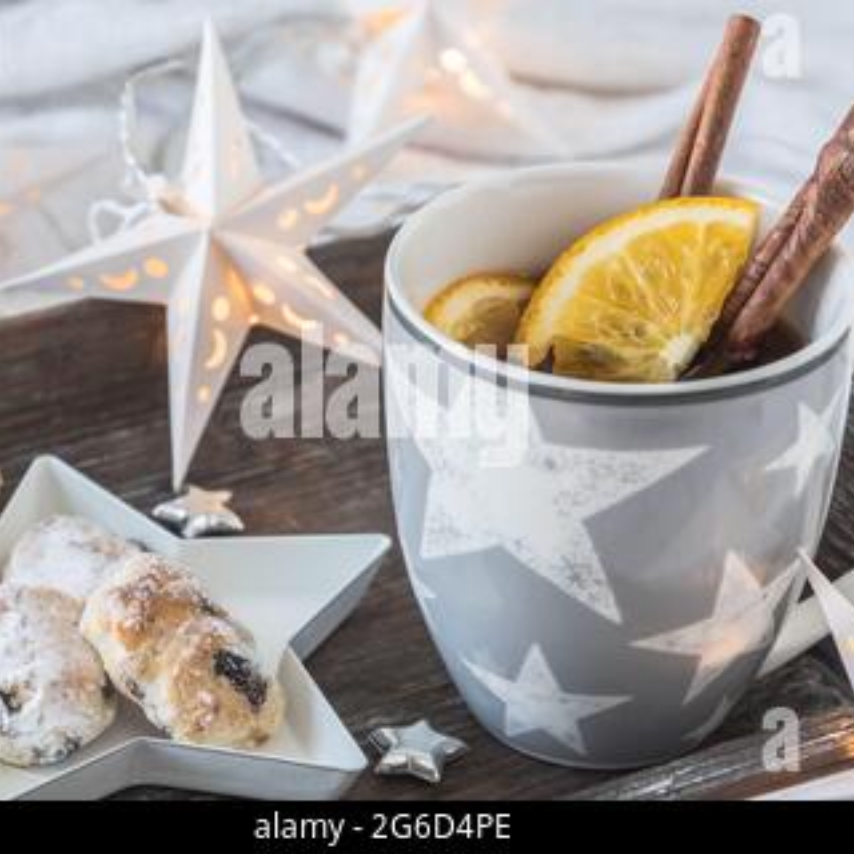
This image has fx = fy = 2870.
Operator: For this image, determine the depth of the point at (x=620, y=564). Report lengths in cm.
Robot: 55.3 centimeters.
Operator: For this image, determine the depth of the mini stollen pastry seen at (x=180, y=655). Report lengths in cm.
Robot: 58.4 centimeters.
Operator: For this image, determine the depth of the white paper star light seen at (x=225, y=254). Report lengths in cm.
Robot: 69.6 centimeters.
Operator: For this image, determine the depth of the cinnamon stick seen at (x=812, y=222). Report lengths in cm.
Robot: 55.6 centimeters.
Operator: For this image, determine the depth of the mug rim seen at (x=609, y=388). Report lengths in cm.
Robot: 53.3 centimeters.
Operator: For this image, determine the depth of the point at (x=9, y=431). Report lengths in cm.
Robot: 69.5 centimeters.
